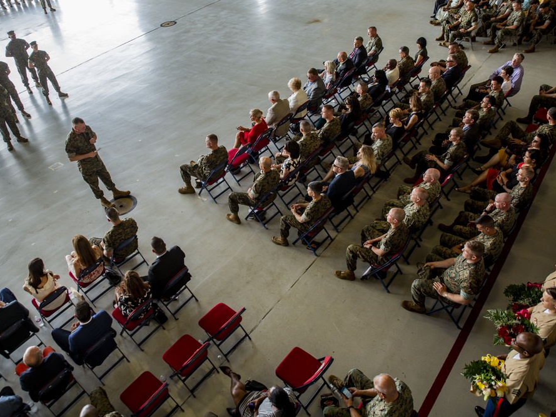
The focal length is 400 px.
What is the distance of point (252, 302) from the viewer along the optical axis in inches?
224

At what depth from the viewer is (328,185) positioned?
20.9 feet

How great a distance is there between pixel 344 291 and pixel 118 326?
3201mm

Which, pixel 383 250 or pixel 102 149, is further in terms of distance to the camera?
pixel 102 149

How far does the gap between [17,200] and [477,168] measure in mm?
8850

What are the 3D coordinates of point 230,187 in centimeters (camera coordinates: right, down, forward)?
(-90, -40, 760)

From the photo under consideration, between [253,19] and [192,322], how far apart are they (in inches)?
493

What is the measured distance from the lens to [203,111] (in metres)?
9.88

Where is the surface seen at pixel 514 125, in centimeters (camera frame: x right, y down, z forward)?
(449, -158, 761)

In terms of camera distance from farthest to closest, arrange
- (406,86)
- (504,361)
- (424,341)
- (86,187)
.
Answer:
(406,86), (86,187), (424,341), (504,361)

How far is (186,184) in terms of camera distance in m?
7.56

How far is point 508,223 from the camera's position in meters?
5.38

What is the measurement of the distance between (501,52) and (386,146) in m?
7.04

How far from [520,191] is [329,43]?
8.45 m

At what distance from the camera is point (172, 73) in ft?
38.3

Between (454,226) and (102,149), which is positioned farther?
(102,149)

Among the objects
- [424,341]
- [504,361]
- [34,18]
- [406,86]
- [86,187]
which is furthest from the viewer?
[34,18]

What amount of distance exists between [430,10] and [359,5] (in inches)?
101

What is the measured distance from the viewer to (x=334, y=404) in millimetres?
4448

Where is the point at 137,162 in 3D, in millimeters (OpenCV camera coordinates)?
(-2967, -967, 8507)

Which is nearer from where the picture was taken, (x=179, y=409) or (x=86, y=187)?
(x=179, y=409)

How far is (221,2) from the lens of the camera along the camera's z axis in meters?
16.5

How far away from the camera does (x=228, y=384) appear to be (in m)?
4.87
